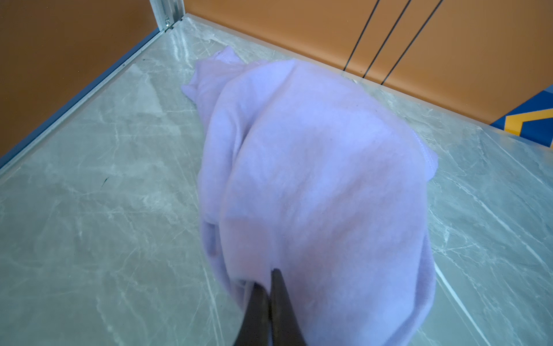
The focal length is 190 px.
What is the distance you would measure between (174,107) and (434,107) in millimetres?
395

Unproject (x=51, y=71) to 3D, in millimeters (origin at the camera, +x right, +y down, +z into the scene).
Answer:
(-273, -114, 241)

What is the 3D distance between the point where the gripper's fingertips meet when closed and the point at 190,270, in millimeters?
102

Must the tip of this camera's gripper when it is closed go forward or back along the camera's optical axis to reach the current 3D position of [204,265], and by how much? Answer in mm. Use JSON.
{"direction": "forward", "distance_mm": 74}

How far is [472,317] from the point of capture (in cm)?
18.0

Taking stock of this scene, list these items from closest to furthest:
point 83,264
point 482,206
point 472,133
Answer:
point 83,264
point 482,206
point 472,133

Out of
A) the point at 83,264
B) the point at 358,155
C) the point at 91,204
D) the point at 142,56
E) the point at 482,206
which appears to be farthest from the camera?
the point at 142,56

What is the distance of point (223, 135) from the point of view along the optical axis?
15.0 centimetres

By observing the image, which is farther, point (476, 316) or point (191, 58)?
point (191, 58)

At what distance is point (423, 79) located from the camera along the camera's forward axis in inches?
12.93

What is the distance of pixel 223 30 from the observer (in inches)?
12.93

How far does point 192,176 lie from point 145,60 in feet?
0.616

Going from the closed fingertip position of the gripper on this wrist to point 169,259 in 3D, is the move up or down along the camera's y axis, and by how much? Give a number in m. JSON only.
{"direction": "down", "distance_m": 0.022}

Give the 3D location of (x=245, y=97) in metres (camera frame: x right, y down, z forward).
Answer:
(-0.021, -0.056, 0.161)

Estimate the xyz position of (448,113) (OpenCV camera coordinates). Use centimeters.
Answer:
(29.1, -8.4, 31.5)

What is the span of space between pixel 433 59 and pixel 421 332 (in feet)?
1.132

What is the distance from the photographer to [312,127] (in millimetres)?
141

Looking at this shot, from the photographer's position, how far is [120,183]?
190 mm

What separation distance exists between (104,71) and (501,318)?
1.848ft

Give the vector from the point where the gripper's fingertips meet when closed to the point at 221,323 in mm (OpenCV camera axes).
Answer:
(-38, 62, 58)

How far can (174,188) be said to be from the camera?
0.195m

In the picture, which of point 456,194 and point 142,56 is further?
point 142,56

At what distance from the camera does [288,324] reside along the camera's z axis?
2.44 inches

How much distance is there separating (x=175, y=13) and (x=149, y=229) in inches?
14.76

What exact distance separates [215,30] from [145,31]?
0.135 meters

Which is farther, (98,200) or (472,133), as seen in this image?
(472,133)

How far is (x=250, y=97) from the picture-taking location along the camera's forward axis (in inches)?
6.42
